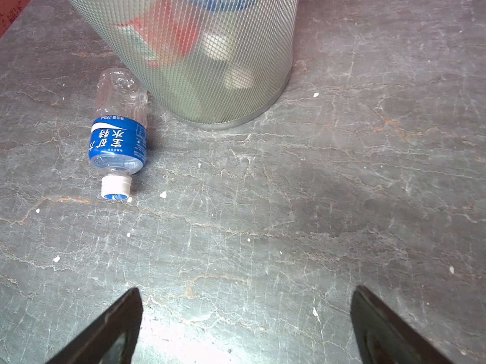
Relative to my fingers, the blue label at (118, 136) is on my left.
Measured sideways from the fingers, the position of the round white cap at (115, 183) is 14.9 cm left.
In the end effector frame, the vertical misalignment between the approach axis and the blue label at (118, 136) is 0.4 cm up.
